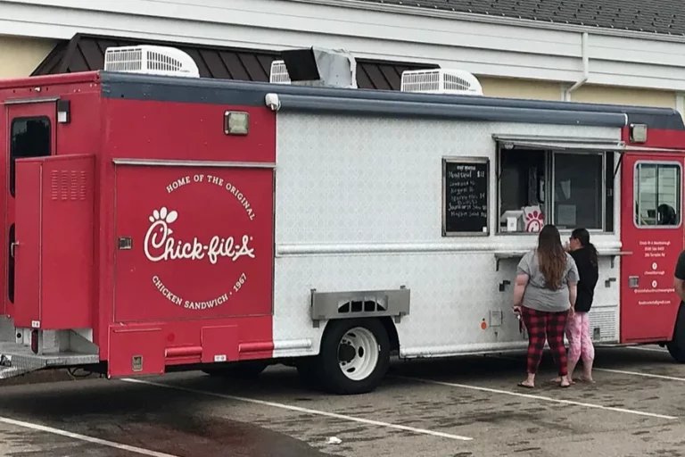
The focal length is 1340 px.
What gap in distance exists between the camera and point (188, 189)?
11.0 m

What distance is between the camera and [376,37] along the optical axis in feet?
58.2

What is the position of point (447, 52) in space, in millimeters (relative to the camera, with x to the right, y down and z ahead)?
(1454, -2444, 18562)

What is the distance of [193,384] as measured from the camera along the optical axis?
13031mm

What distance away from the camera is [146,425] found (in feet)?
34.8

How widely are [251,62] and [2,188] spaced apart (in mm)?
5433

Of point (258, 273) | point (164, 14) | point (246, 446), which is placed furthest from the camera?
point (164, 14)

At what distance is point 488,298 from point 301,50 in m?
2.98

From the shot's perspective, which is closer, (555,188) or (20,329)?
(20,329)

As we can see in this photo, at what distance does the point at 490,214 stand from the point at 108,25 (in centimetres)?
515

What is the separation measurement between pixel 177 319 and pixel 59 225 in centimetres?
124

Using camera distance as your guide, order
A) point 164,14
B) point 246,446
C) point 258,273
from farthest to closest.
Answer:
point 164,14 > point 258,273 > point 246,446

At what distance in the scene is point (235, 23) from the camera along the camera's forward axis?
16312mm

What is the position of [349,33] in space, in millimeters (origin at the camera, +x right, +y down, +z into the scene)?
(87, -2526, 17344)

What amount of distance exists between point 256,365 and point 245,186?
2.25 m

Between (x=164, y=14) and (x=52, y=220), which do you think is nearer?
(x=52, y=220)

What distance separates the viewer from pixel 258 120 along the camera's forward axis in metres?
11.5

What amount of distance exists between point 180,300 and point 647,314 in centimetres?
547

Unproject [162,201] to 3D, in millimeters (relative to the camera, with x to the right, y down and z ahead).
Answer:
(-1464, -222, 10898)

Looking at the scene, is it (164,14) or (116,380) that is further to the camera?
(164,14)

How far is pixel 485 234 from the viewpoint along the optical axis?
12.9 m

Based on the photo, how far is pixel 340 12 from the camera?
56.7 feet

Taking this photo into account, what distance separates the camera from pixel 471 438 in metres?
10.1
